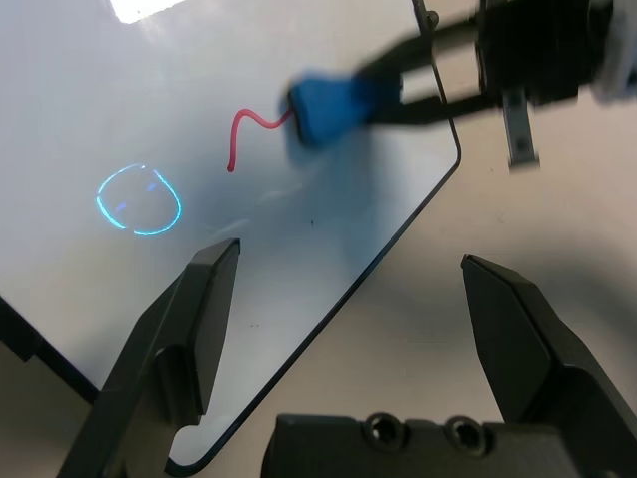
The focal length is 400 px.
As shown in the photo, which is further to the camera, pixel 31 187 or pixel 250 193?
pixel 250 193

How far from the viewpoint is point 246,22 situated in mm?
202

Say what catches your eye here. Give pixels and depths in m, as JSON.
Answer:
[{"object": "red squiggle", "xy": [235, 131], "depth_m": 0.200}]

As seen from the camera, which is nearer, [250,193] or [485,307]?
[485,307]

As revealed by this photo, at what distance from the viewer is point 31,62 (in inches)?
5.49

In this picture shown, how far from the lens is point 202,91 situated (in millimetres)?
186

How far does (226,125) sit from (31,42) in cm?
8.1

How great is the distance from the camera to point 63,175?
0.487 feet

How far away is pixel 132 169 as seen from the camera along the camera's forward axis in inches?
6.54

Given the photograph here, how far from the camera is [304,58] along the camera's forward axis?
0.230 metres

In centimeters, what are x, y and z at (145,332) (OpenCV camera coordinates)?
(-3.5, 1.9, 7.9)

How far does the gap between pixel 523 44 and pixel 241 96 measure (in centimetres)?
13.2

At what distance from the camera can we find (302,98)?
21.8 cm

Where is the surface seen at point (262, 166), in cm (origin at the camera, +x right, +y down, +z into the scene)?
(-3.0, -3.9, 21.3)

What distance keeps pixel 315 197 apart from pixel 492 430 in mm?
191

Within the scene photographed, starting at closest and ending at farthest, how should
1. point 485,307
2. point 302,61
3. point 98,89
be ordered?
point 485,307, point 98,89, point 302,61

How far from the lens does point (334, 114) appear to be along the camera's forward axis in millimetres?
226

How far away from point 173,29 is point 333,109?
0.091m
